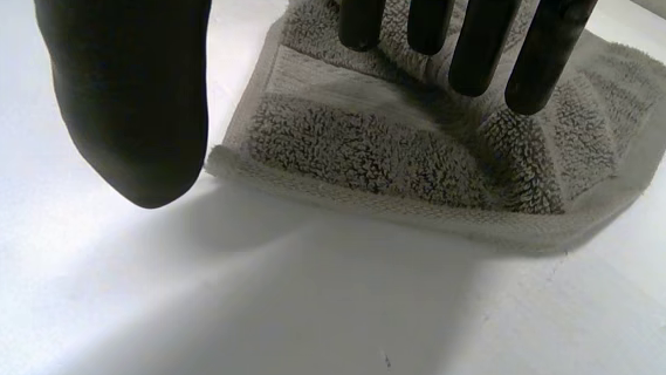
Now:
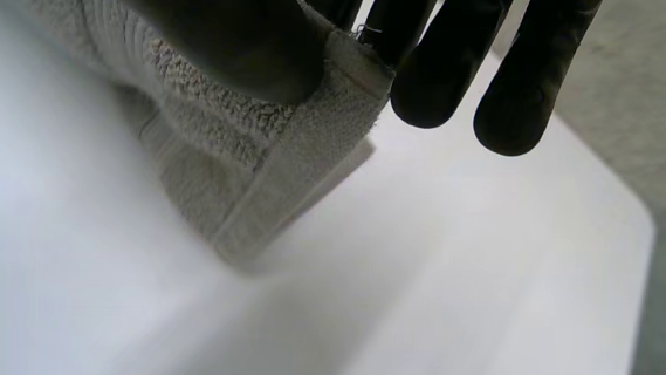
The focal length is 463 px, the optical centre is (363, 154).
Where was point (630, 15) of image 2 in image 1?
out of view
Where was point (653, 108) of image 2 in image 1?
out of view
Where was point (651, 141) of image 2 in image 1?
out of view
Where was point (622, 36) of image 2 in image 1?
out of view
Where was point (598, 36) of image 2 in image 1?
out of view
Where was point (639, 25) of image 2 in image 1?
out of view
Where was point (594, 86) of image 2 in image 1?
out of view
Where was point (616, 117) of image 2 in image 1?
out of view
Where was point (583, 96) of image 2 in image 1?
out of view
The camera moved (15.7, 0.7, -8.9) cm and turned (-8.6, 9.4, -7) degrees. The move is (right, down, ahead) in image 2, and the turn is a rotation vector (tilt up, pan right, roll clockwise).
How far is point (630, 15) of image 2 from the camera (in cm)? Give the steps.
Same point in image 1: out of view, so can't triangulate
Estimated depth: about 58.7 cm
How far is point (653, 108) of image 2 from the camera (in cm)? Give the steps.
Same point in image 1: out of view, so can't triangulate
Estimated depth: about 61.0 cm
